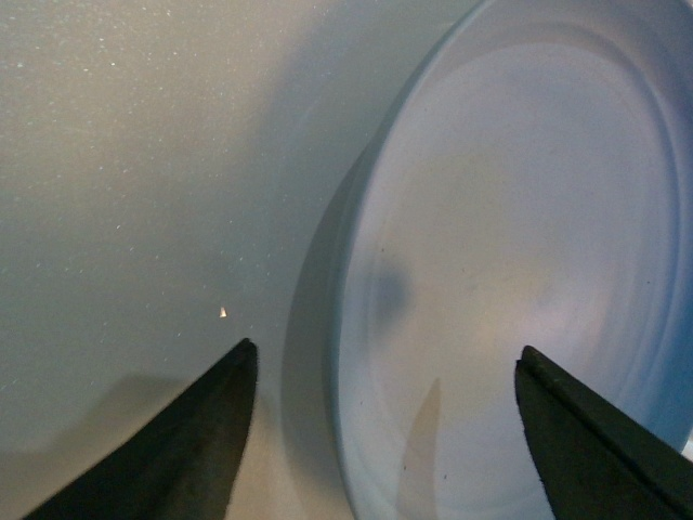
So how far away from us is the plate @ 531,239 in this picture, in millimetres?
146
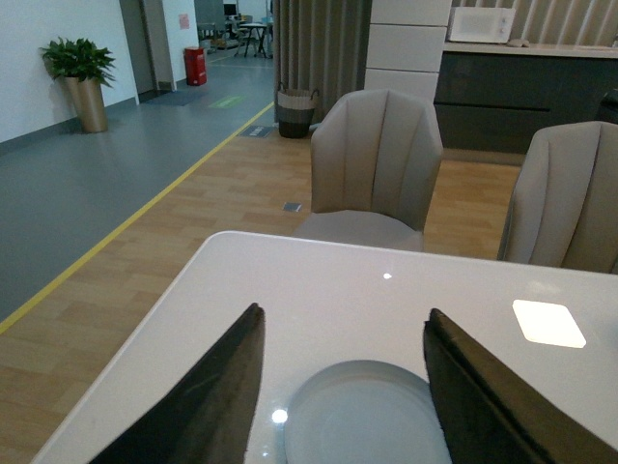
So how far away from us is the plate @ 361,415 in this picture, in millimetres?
462
